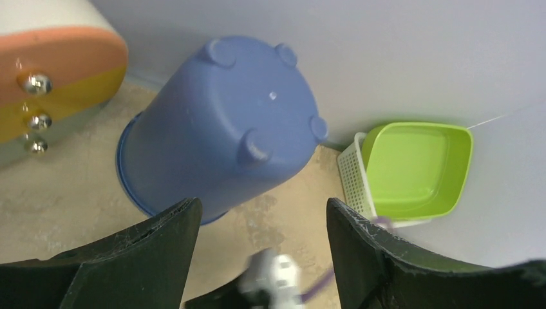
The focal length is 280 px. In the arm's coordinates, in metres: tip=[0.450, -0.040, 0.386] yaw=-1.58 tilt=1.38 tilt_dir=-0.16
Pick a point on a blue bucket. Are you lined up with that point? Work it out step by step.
Blue bucket: pixel (219, 123)
Going straight down, the gripper lands at: (116, 266)
Offset right in the picture ≈ 0.018 m
Offset up in the picture ≈ 0.117 m
Picture right, in the arm's axes = (cos(yaw), sin(yaw)) = (cos(-1.58), sin(-1.58)) = (-0.009, -1.000)
Picture up, in the arm's axes = (-sin(yaw), cos(yaw)) = (1.000, -0.009)
Move = offset right · picture right + offset up · picture up = 0.018 · (-0.009, -1.000) + 0.117 · (1.000, -0.009) = (0.117, -0.019) m
Target = tip + move = (0.450, -0.040) + (0.117, -0.019) = (0.567, -0.059) m
Distance to move = √(0.117² + (-0.019)²) = 0.119 m
Lined up (within 0.02 m)? 0.119 ≥ 0.02, so no
